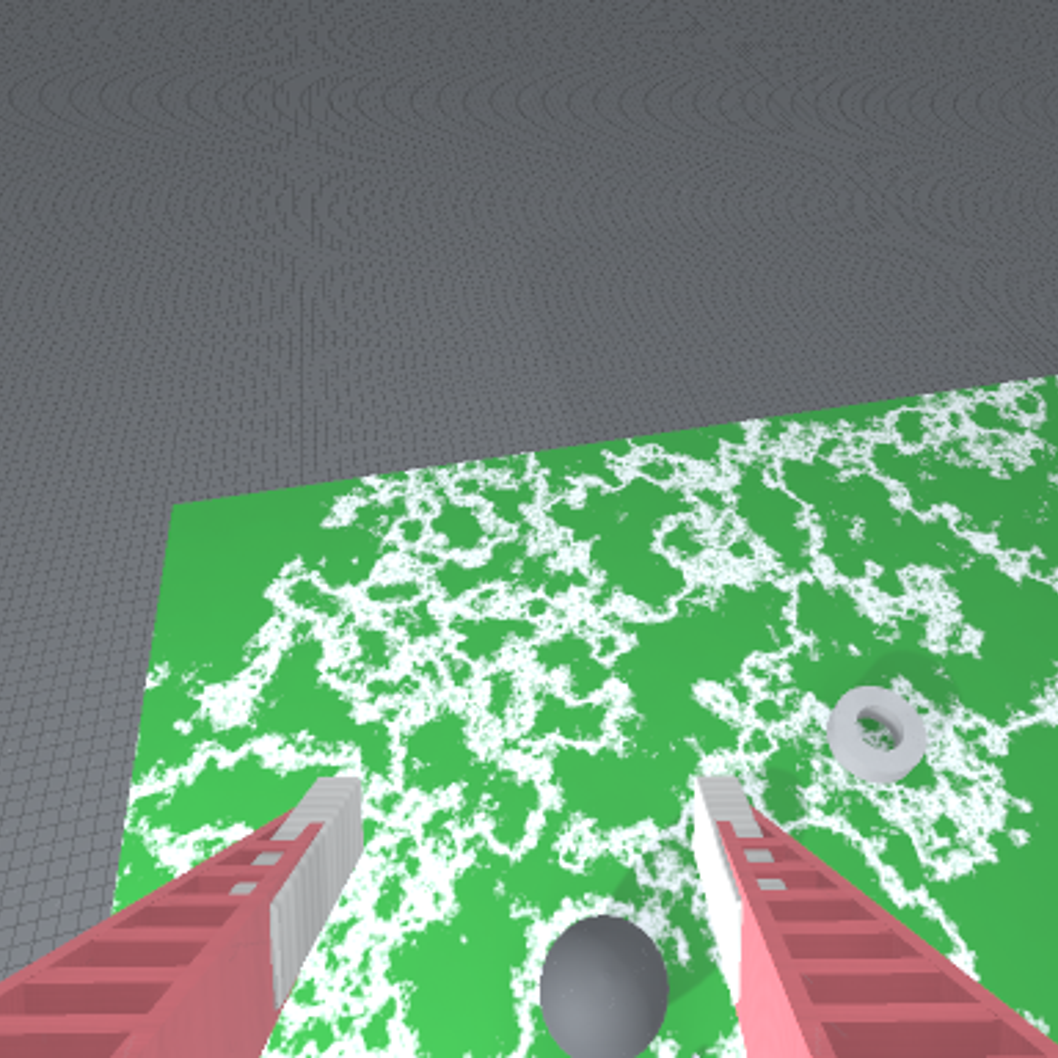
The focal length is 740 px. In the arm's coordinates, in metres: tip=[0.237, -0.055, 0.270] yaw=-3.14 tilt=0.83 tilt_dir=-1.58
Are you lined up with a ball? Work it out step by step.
Ball: at (604, 990)
Spot straight below the gripper: (551, 1019)
Error right in the picture ≈ 0.025 m
Error up in the picture ≈ 0.009 m
Picture right, in the arm's axes = (cos(yaw), sin(yaw)) = (cos(-3.14), sin(-3.14)) = (-1.000, -0.002)
Picture up, in the arm's axes = (-sin(yaw), cos(yaw)) = (0.002, -1.000)
Move = error right × picture right + error up × picture up = 0.025 × (-1.000, -0.002) + 0.009 × (0.002, -1.000) = (-0.025, -0.009) m
Target = tip + move = (0.237, -0.055) + (-0.025, -0.009) = (0.212, -0.064) m
Distance to move = √((-0.025)² + (-0.009)²) = 0.027 m
Lined up (within 0.02 m)? 0.027 ≥ 0.02, so no
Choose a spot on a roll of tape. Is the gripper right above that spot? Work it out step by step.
Roll of tape: at (863, 753)
Spot straight below the gripper: (551, 1019)
Error right in the picture ≈ 0.198 m
Error up in the picture ≈ 0.148 m
Picture right, in the arm's axes = (cos(yaw), sin(yaw)) = (cos(-3.14), sin(-3.14)) = (-1.000, -0.002)
Picture up, in the arm's axes = (-sin(yaw), cos(yaw)) = (0.002, -1.000)
Move = error right × picture right + error up × picture up = 0.198 × (-1.000, -0.002) + 0.148 × (0.002, -1.000) = (-0.198, -0.148) m
Target = tip + move = (0.237, -0.055) + (-0.198, -0.148) = (0.039, -0.203) m
Distance to move = √((-0.198)² + (-0.148)²) = 0.247 m
Lined up (within 0.02 m)? 0.247 ≥ 0.02, so no
